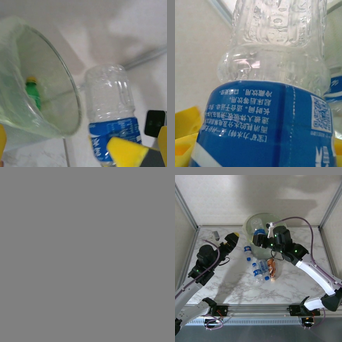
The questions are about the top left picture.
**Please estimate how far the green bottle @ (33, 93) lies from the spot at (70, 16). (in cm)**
31.5 cm

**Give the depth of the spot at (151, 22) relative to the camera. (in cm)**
67.3 cm

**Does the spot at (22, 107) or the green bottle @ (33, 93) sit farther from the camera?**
the green bottle @ (33, 93)

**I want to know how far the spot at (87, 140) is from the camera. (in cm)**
83.8 cm

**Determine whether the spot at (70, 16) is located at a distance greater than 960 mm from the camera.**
no

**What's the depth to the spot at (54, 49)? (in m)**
0.437 m

